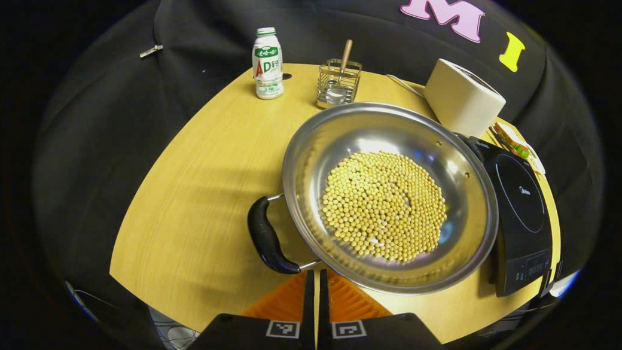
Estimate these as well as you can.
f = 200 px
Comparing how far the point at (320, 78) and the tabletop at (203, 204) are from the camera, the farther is the point at (320, 78).
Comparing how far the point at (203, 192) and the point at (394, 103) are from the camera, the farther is the point at (394, 103).
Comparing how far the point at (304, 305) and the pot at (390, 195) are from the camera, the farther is the pot at (390, 195).
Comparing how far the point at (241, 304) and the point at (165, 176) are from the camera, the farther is the point at (165, 176).
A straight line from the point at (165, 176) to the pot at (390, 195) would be 0.346 metres long.
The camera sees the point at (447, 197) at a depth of 0.226 metres.
